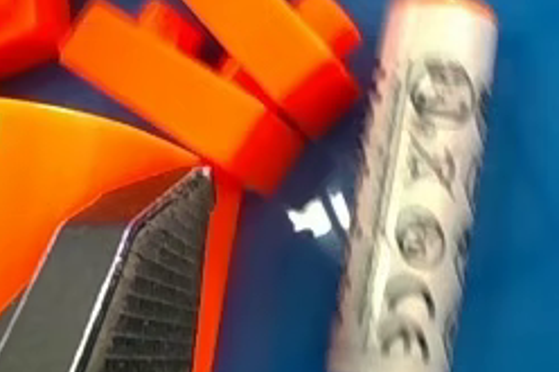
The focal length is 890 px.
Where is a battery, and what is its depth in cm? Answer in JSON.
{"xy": [409, 195], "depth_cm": 10.3}
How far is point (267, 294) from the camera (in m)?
0.120
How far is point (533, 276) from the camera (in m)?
0.110
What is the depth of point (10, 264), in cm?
9.3
